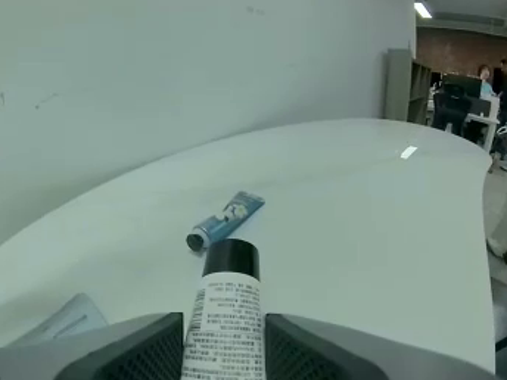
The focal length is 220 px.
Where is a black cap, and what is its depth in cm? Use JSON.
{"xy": [232, 255], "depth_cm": 11.5}
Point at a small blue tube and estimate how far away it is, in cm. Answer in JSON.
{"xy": [218, 227], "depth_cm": 21.9}
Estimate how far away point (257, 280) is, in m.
0.111
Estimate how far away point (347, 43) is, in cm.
71.8
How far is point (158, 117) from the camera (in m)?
0.444
